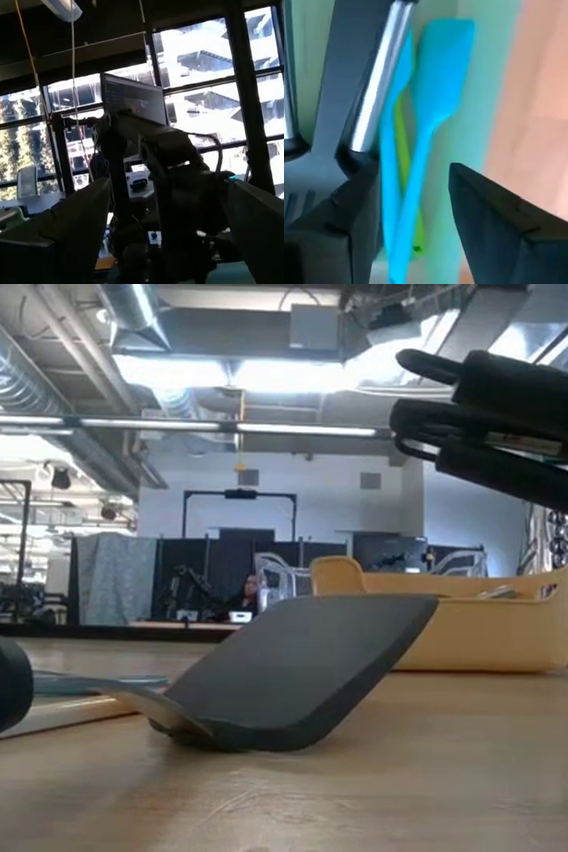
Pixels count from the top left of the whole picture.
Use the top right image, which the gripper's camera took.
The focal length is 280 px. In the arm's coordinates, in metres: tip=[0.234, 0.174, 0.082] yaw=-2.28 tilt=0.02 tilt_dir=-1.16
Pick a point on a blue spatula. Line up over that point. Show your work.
Blue spatula: pixel (434, 69)
Spot straight below the gripper: (406, 118)
Gap right in the image ~ 0.017 m
Gap up in the image ~ 0.031 m
Image right, in the arm's axes = (cos(yaw), sin(yaw)) = (cos(-2.28), sin(-2.28)) = (-0.651, -0.759)
Image up, in the arm's axes = (-sin(yaw), cos(yaw)) = (0.759, -0.651)
Move = gap right * image right + gap up * image up = 0.017 * (-0.651, -0.759) + 0.031 * (0.759, -0.651) = (0.012, -0.033) m
Goal = tip + move = (0.234, 0.174) + (0.012, -0.033) = (0.246, 0.141) m
Distance to move = sqrt(0.012**2 + (-0.033)**2) = 0.035 m
Lined up to begin with (within 0.02 m)? 0.035 >= 0.02, so no
